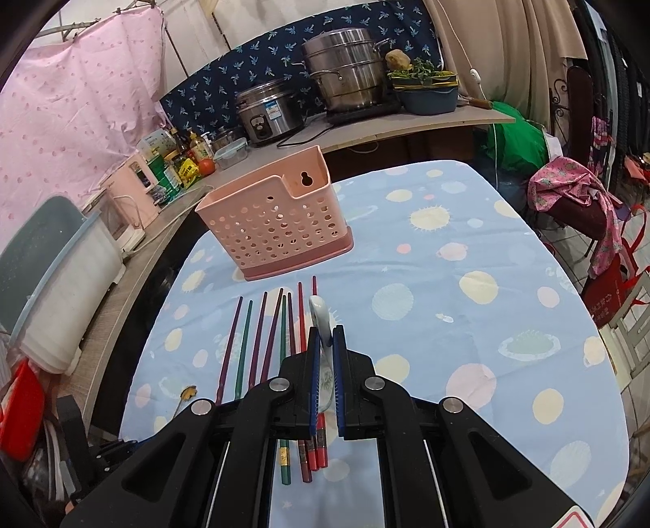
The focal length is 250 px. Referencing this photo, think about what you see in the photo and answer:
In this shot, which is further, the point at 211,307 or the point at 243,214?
the point at 211,307

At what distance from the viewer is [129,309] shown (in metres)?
0.390

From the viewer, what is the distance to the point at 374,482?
0.154 meters

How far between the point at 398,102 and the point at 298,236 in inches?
29.01

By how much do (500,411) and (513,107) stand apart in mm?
1433

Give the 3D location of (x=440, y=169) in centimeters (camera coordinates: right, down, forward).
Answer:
(23.4, -21.3, 44.8)

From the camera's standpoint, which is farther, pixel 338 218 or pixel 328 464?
pixel 338 218

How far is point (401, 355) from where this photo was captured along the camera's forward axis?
23.0cm

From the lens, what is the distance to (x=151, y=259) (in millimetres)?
477

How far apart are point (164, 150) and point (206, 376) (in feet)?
4.034

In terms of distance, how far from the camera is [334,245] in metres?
0.356

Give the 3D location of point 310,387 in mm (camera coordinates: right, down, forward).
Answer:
(-5, 36, 75)

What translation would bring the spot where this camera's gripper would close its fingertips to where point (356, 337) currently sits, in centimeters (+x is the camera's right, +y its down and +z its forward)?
(3.1, 3.3, 13.3)

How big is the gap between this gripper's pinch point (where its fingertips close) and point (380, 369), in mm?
125

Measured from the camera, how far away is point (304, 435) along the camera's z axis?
61mm

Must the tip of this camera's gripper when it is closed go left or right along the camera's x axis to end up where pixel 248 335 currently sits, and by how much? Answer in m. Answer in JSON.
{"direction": "left", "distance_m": 0.105}

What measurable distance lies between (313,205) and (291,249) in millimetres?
74

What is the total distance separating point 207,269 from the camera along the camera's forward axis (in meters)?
0.471

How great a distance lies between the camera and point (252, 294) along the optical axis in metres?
0.368

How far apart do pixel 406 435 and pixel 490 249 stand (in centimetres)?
30.1

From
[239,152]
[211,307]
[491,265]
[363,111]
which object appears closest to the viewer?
[491,265]

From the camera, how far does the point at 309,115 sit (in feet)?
3.631

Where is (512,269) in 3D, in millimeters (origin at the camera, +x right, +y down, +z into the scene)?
(222, -4, 242)

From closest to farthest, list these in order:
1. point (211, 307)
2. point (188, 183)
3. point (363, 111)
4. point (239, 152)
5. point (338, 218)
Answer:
point (338, 218) → point (211, 307) → point (363, 111) → point (239, 152) → point (188, 183)

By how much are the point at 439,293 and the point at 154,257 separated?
1.886 ft

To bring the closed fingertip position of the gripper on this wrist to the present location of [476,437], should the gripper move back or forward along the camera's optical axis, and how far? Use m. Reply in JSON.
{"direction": "back", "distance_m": 0.083}
